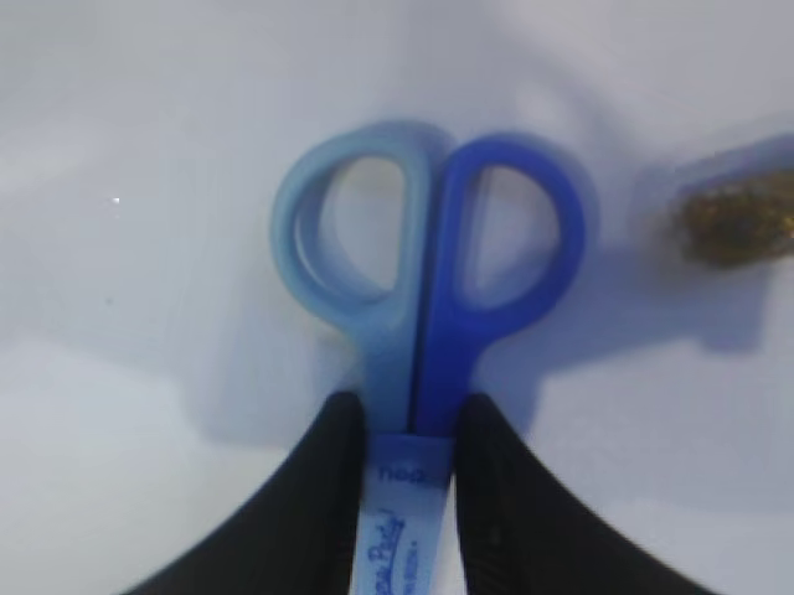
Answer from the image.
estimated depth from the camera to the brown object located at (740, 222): 10 cm.
